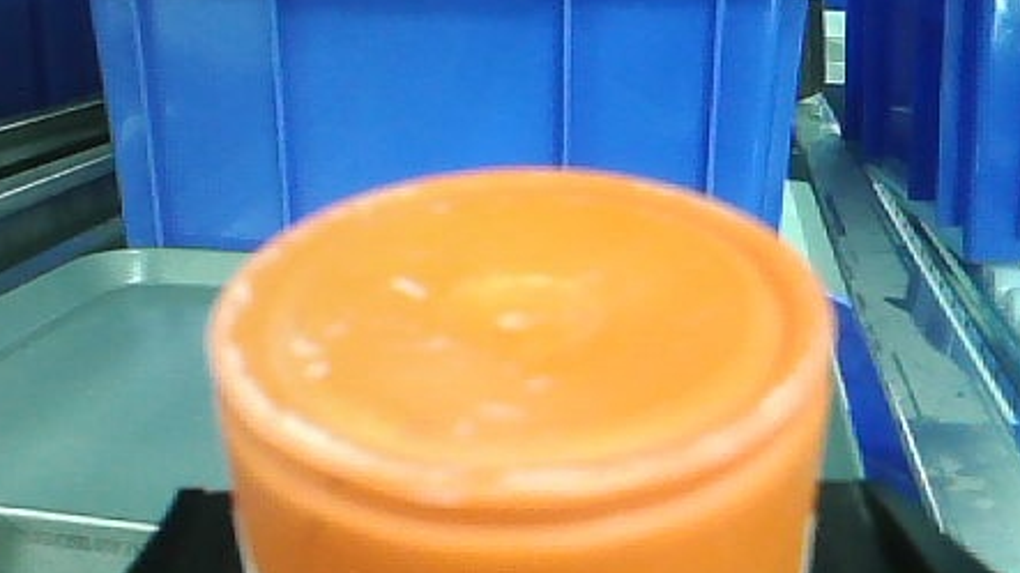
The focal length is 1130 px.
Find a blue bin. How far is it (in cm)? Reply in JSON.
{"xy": [450, 81], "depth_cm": 53.7}
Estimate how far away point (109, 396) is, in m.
0.449
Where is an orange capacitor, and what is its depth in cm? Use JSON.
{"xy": [521, 498], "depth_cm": 6.8}
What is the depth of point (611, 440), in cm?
7.1
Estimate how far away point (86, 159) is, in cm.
78.6
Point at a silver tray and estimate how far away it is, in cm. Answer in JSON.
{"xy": [12, 403], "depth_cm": 44.5}
